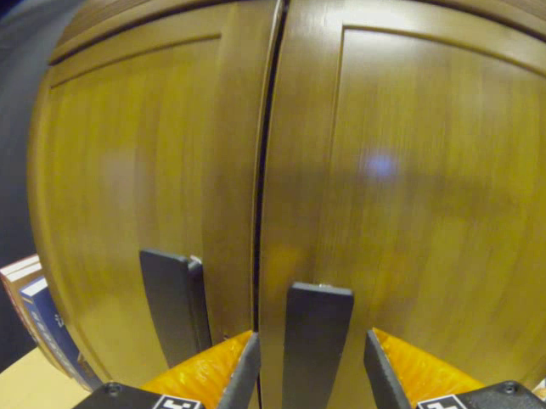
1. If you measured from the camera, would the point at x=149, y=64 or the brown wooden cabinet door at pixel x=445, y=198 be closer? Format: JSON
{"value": "brown wooden cabinet door at pixel x=445, y=198"}
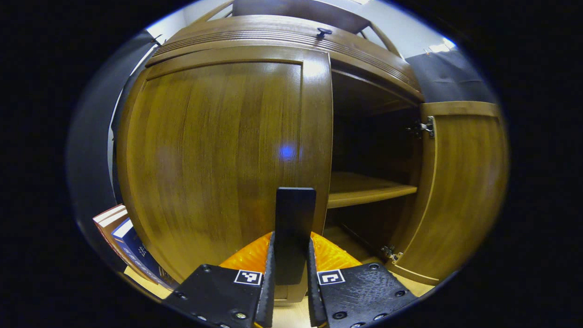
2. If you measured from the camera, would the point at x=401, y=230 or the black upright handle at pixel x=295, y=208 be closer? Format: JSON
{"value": "black upright handle at pixel x=295, y=208"}
